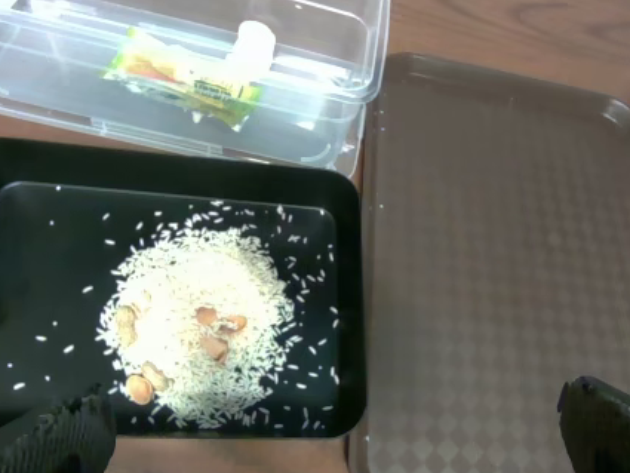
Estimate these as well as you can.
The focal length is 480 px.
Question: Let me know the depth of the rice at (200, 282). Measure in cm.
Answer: approx. 34.0 centimeters

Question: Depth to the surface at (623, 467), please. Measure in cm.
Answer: approx. 7.6 centimeters

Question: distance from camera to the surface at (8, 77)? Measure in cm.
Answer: approx. 36.3 centimeters

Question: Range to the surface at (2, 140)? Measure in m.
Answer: approx. 0.334 meters

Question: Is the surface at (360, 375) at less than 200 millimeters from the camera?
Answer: no

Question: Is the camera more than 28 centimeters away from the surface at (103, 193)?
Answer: yes

